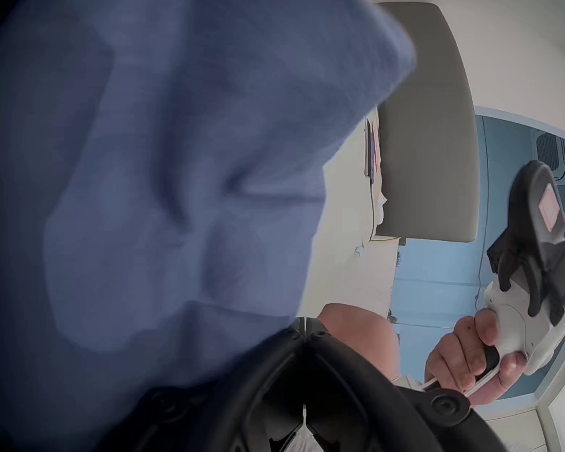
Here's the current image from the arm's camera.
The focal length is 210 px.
Along the camera's viewing axis, the surface at (471, 236) is 63.6 centimeters out.
The estimated depth of the surface at (404, 305) from the camera is 385.3 centimeters.
The distance between the lens and the surface at (411, 384) is 13.0 centimeters.
Measured from the camera, the surface at (424, 208) is 74.1 centimeters away.
The vector from the surface at (424, 208) to the surface at (471, 236) has a length of 26.1 centimeters.
The estimated depth of the surface at (416, 92) from the camera is 68.4 centimeters.
The Euclidean distance from the surface at (411, 384) to the surface at (412, 326) measures 497.9 centimeters.
